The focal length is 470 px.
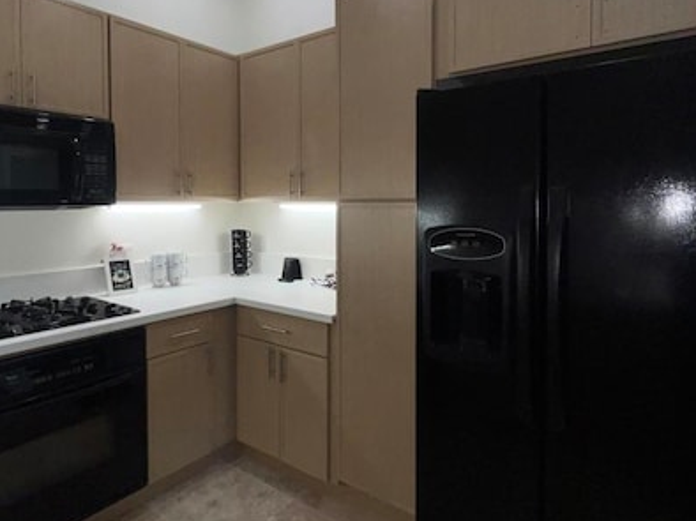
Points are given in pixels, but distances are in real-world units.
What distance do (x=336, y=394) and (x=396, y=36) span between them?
157 centimetres

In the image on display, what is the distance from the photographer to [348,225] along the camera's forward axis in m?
2.07

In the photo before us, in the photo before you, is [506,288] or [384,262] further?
[384,262]

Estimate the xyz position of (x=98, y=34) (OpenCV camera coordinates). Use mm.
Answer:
(-1180, -1067, 2046)

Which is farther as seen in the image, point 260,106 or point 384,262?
point 260,106

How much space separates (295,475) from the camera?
8.30 ft

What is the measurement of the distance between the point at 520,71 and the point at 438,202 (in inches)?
22.6

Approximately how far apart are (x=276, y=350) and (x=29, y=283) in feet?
4.12

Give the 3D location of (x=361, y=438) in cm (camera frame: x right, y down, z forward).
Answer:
(5, 76, 215)

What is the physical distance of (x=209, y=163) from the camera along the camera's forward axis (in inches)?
105

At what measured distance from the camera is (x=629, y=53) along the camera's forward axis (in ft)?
4.88

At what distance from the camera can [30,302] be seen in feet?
6.93

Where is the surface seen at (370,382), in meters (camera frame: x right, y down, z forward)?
(0.08, 0.51, 2.09)

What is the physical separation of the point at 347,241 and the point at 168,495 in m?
1.52

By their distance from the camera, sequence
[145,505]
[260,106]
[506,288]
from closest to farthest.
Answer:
[506,288]
[145,505]
[260,106]

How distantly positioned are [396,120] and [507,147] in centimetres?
60

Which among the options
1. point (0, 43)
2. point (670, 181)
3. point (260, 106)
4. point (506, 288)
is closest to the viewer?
point (670, 181)

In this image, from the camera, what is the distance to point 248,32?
125 inches

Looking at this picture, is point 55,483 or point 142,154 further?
point 142,154

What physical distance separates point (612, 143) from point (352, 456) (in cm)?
163

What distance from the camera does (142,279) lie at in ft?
8.84

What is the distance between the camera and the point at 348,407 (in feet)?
7.14

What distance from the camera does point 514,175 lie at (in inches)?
55.1
